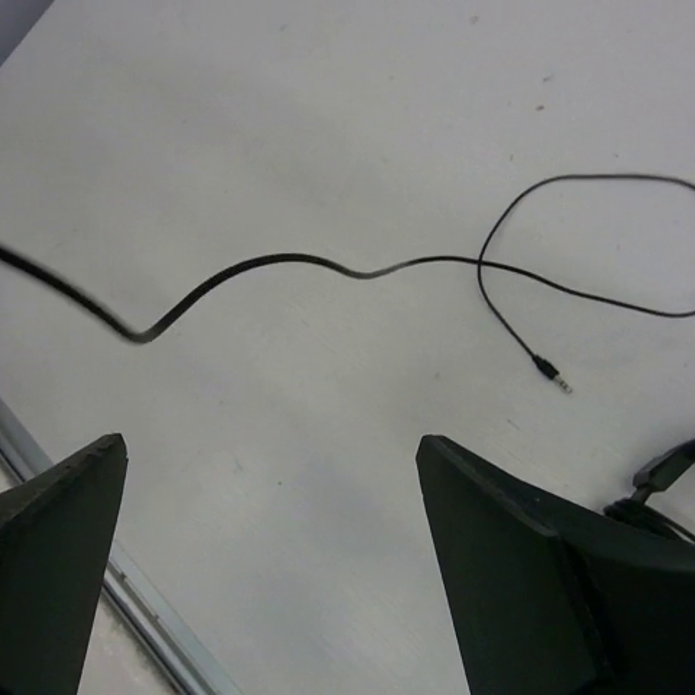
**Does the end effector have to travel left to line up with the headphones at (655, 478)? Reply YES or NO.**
NO

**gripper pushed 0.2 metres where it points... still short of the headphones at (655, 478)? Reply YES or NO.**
NO

